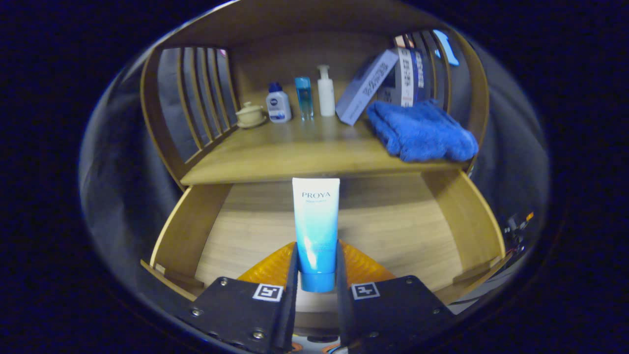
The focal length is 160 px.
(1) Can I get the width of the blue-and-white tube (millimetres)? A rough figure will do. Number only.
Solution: 33
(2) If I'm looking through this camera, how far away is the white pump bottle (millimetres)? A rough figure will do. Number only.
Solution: 375
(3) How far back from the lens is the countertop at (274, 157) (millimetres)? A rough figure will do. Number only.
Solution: 254
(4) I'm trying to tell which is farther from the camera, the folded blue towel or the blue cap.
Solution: blue cap
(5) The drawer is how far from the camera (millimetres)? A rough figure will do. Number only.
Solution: 206
